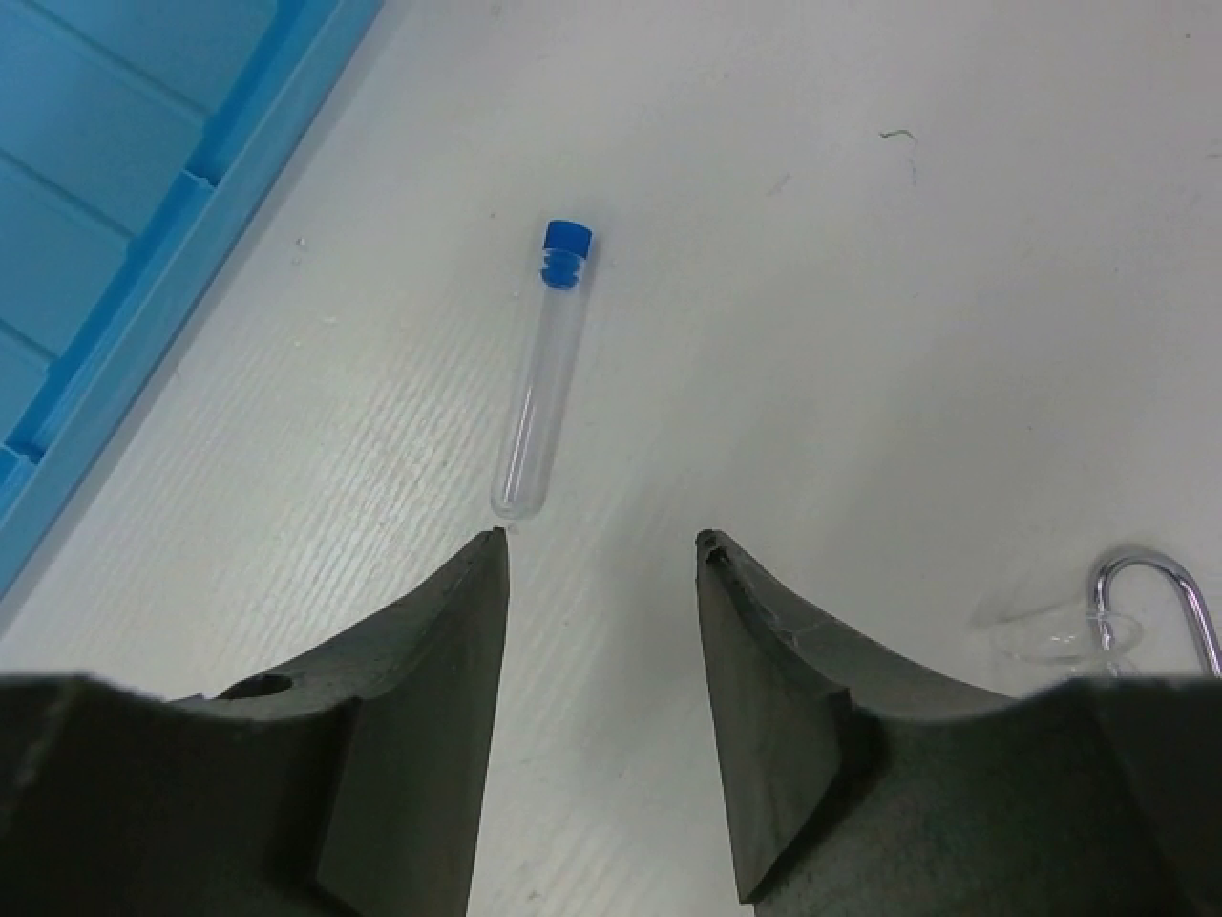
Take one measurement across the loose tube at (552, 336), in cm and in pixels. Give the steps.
Physical size ≈ 8.4 cm
Endpoints: (514, 518), (576, 227)
Apparent size = √((576 − 514)² + (518 − 227)²) = 298 px
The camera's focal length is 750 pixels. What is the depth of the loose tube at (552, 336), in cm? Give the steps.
Distance from the camera = focal length × physical size / apparent size = 750 × 8.4 / 298 = 21.1 cm
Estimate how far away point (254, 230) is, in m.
0.219
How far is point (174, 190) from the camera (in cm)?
21.5
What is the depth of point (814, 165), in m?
0.215
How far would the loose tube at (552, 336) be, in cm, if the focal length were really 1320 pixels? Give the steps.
Distance from the camera = focal length × physical size / apparent size = 1320 × 8.4 / 298 = 37.2 cm
